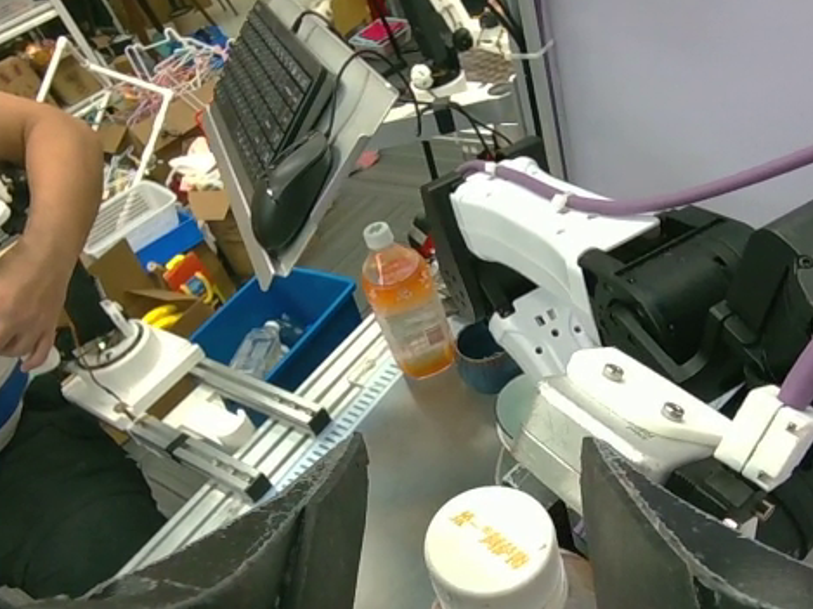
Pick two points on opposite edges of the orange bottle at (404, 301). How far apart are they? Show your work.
Actual size ≈ 20.0 cm
Edge pixels: (377, 224), (430, 375)
Size in pixels = sqrt((430 - 377)^2 + (375 - 224)^2) = 160 px
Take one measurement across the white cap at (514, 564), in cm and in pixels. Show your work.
Actual size ≈ 2.8 cm
Edge pixels: (434, 586), (558, 553)
Size in pixels = sqrt((558 - 434)^2 + (586 - 553)^2) = 128 px
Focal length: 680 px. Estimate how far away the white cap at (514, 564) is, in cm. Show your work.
Depth = focal length * actual size / size in pixels = 680 * 2.8 / 128 = 14.9 cm
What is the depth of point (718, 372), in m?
0.26
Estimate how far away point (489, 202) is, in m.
0.43
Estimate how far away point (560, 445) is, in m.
0.17
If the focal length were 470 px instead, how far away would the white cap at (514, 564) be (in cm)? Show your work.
Depth = focal length * actual size / size in pixels = 470 * 2.8 / 128 = 10.3 cm
